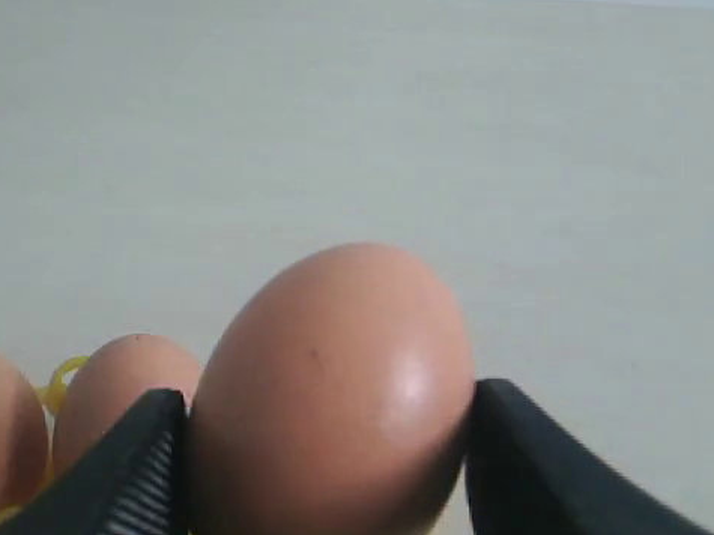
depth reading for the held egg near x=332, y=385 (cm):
9.7
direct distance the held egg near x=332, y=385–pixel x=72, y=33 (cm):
37.4
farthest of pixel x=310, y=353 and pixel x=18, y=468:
pixel x=18, y=468
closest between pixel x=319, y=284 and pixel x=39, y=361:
pixel x=319, y=284
